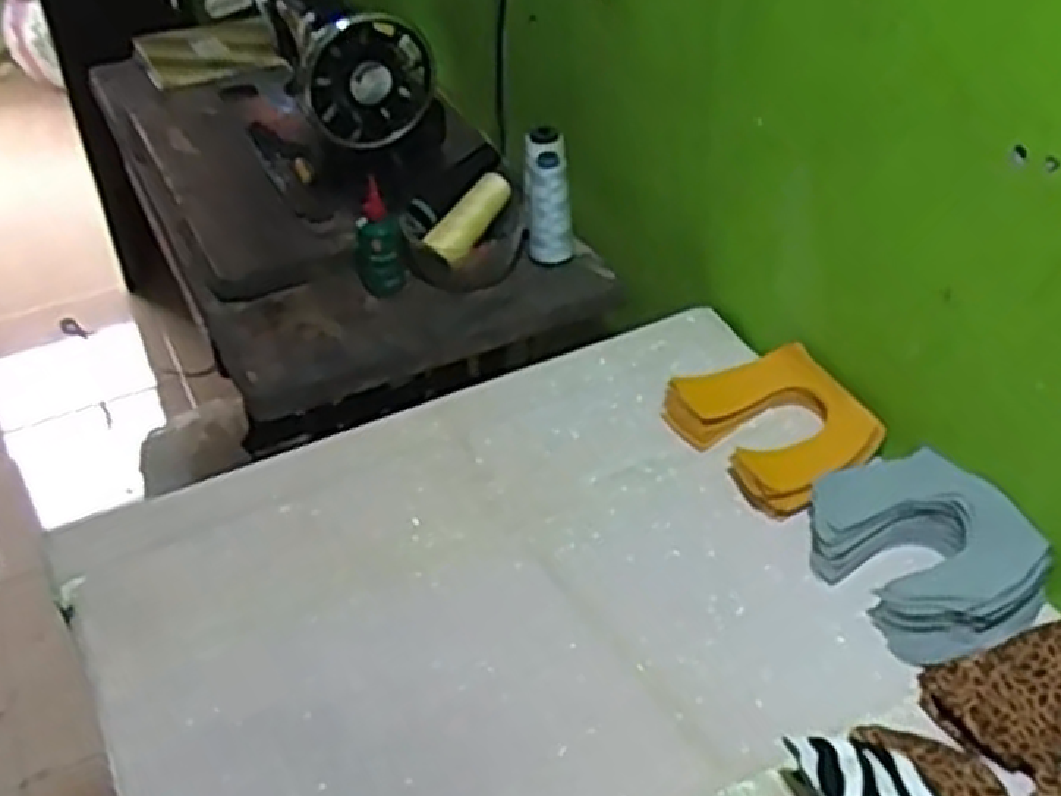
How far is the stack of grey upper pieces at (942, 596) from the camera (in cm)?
79.1
